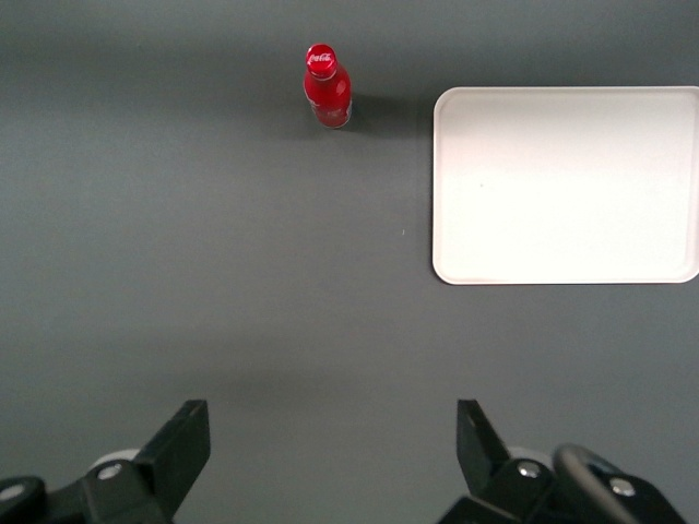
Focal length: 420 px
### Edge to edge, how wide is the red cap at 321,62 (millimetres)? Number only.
29

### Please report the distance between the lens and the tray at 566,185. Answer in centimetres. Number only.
57.4

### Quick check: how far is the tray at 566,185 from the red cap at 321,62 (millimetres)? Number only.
378

